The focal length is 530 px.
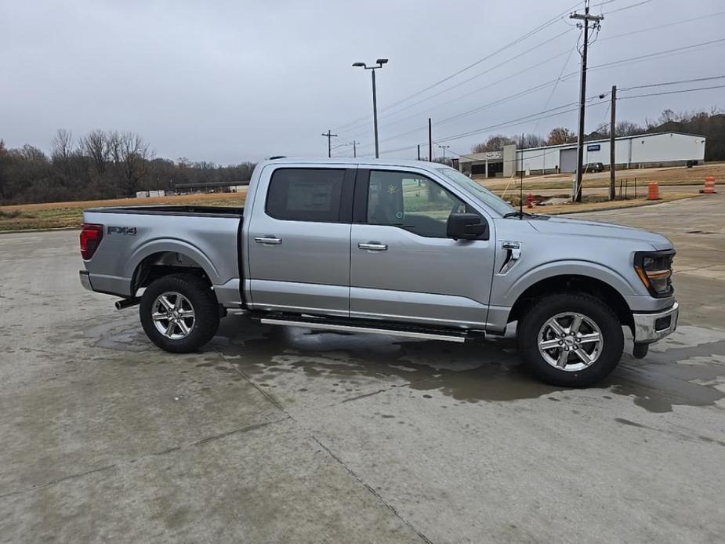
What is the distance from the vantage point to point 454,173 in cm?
532

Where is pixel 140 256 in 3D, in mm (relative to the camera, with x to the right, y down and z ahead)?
(-2352, -162, 5660)

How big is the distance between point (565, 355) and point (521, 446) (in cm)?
133

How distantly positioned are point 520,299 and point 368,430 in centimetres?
191

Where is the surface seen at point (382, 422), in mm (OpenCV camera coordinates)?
(152, 1121, 3988)

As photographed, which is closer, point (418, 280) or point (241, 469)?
point (241, 469)

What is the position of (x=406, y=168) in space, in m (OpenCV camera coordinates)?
(0.42, -0.99, 5.07)

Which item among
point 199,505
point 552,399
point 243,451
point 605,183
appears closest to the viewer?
point 199,505

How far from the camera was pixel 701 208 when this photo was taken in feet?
79.3

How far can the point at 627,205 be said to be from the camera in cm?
2795

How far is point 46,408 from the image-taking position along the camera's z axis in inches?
169

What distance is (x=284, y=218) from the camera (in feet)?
17.3

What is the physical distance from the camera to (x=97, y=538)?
2.69 meters

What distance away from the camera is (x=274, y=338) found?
6.33 meters

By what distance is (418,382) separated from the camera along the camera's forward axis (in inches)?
189

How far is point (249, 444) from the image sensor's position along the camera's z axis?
12.0ft

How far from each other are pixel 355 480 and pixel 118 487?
4.57 ft

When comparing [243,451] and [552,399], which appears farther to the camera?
[552,399]

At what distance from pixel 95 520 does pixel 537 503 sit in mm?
2390

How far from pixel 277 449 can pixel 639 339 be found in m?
3.10

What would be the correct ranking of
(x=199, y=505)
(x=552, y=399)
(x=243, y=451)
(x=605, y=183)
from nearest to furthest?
1. (x=199, y=505)
2. (x=243, y=451)
3. (x=552, y=399)
4. (x=605, y=183)

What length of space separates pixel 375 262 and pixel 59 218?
117ft

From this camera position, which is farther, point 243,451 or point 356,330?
point 356,330
